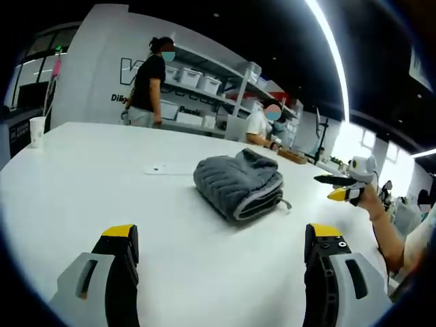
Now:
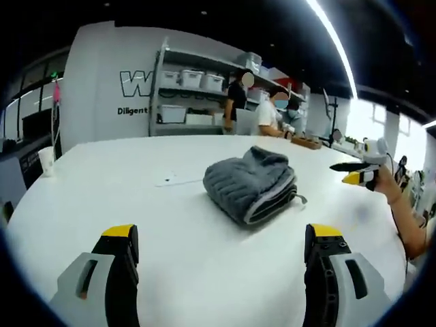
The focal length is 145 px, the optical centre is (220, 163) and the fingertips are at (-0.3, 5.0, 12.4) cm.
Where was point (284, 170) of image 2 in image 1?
[273, 175]
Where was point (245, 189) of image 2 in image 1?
[237, 185]
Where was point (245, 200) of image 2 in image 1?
[237, 195]
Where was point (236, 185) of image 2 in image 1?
[229, 180]
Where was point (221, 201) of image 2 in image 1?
[210, 195]
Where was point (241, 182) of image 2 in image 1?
[233, 178]
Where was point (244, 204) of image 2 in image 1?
[235, 199]
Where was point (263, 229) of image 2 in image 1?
[249, 227]
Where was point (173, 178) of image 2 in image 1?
[162, 168]
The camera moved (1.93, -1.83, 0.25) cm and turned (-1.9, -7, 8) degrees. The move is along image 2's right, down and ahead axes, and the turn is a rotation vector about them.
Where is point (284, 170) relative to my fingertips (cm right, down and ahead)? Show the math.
Match in image 1: (273, 175)
Lens distortion: too large to triangulate
Depth by eye ≈ 26.9 cm
Right of the camera ≈ 12.7 cm
Down from the camera ≈ 1.5 cm
From the fingertips = (right, down, depth) - fingertips = (12.7, 1.5, 26.9) - (-0.3, 5.0, 12.4) = (13.0, -3.5, 14.5) cm
Between the fingers? no
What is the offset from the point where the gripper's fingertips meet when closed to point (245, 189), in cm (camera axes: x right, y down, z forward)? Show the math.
Match in image 1: (237, 185)
Lens distortion: too large to triangulate
Depth by eye ≈ 21.1 cm
Right of the camera = (x - centre x) * depth / focal length = (245 - 220) * 21.1 / 145 = 3.6 cm
Down from the camera = (y - centre y) * depth / focal length = (189 - 163) * 21.1 / 145 = 3.8 cm
From the fingertips = (right, down, depth) - fingertips = (3.6, 3.8, 21.1) - (-0.3, 5.0, 12.4) = (3.9, -1.2, 8.7) cm
Between the fingers? no
